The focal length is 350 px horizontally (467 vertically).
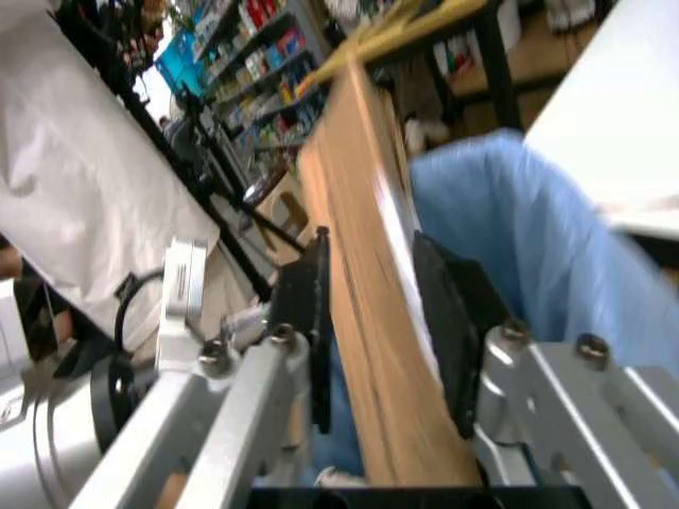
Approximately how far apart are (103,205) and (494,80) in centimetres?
110.6

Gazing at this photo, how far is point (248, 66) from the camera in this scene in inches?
115.41

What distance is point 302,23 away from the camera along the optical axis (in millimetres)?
2438

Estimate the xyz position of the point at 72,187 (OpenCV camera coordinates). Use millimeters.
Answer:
(-537, -104, 686)

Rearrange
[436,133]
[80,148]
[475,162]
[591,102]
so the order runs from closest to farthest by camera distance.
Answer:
[475,162] → [591,102] → [80,148] → [436,133]

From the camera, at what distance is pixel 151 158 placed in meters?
0.767

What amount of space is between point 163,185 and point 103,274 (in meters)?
0.193

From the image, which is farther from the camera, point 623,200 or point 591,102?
point 591,102

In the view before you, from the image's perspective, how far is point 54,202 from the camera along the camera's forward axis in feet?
2.227

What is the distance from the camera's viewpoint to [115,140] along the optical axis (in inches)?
28.35

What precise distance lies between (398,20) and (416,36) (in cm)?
24.6

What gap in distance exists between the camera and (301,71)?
2.675 metres

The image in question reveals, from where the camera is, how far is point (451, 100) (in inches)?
85.58

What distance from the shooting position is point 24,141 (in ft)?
2.110

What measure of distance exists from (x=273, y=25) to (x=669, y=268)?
2740mm

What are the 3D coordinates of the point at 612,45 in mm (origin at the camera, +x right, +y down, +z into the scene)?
(341, -195, 418)

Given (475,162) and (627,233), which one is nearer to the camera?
(475,162)

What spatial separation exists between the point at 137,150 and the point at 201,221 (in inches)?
6.91

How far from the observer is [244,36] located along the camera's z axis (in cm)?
278.5

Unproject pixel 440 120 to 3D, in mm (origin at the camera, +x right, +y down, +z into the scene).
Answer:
(632, -615, 2068)

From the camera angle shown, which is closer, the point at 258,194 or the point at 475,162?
the point at 475,162

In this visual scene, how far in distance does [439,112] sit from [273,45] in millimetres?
1420

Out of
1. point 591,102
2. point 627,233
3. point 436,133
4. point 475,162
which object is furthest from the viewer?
point 436,133
